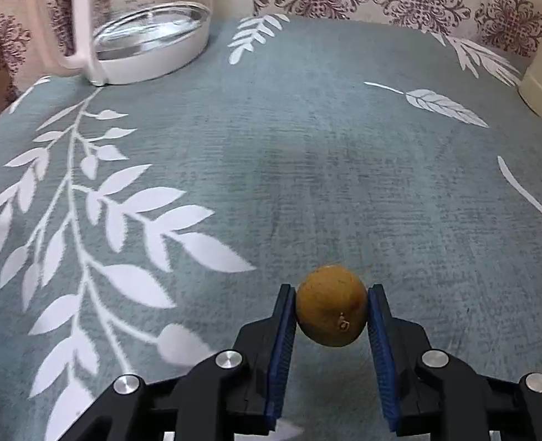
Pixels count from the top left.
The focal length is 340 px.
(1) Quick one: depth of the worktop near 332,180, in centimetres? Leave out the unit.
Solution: 19.9
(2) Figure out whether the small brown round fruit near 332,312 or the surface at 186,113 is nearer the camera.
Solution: small brown round fruit near 332,312
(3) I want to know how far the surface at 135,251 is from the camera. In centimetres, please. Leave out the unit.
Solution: 17.2
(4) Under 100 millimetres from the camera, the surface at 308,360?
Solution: No
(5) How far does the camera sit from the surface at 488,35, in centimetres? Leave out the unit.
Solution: 41.3
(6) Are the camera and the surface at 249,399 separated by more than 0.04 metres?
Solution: Yes
